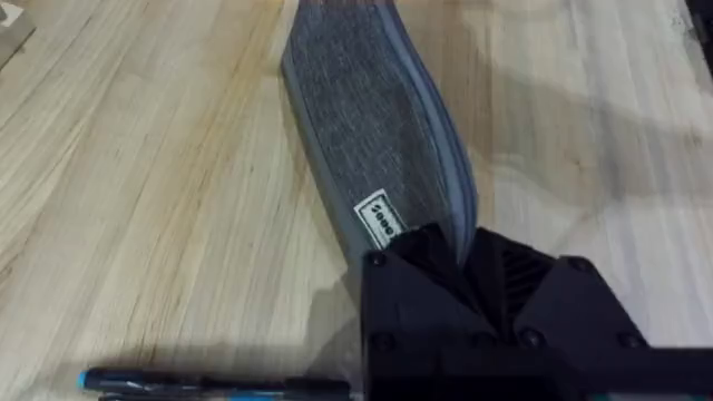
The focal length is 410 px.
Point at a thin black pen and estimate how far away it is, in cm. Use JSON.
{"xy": [213, 382], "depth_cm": 20.2}
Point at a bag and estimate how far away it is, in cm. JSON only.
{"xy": [373, 134], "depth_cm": 21.4}
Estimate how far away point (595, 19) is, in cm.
41.3
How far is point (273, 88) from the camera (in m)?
0.293
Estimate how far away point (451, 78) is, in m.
0.336
